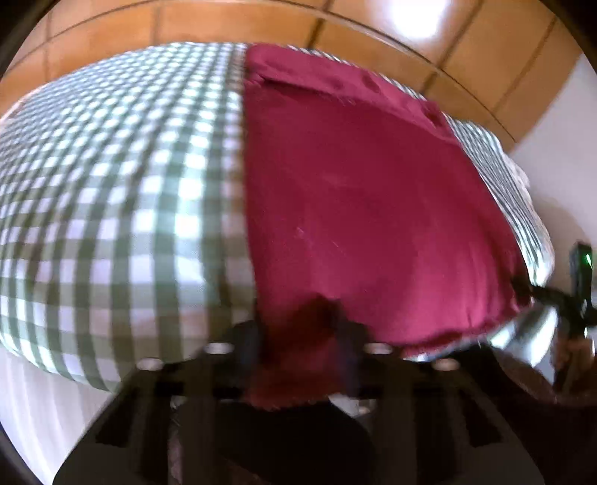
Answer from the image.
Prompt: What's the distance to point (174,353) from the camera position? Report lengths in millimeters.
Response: 95 mm

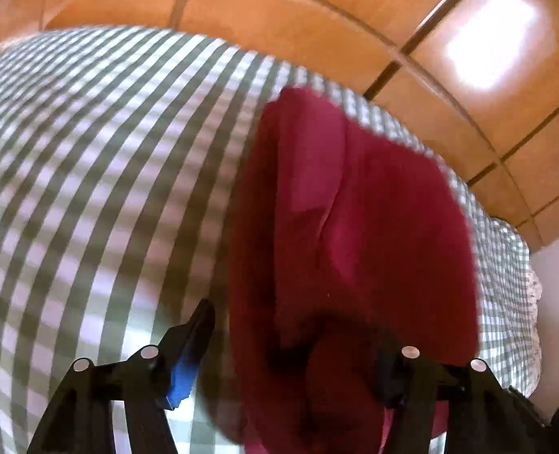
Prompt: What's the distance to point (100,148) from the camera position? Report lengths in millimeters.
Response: 163 mm

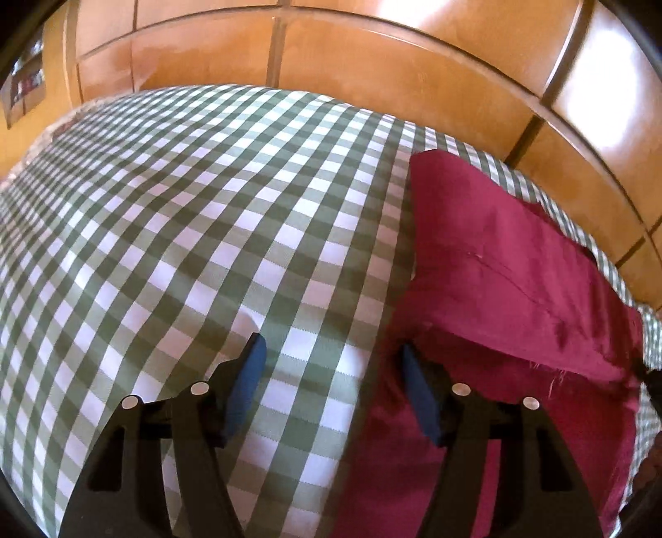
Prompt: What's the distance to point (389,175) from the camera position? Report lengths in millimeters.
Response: 216 mm

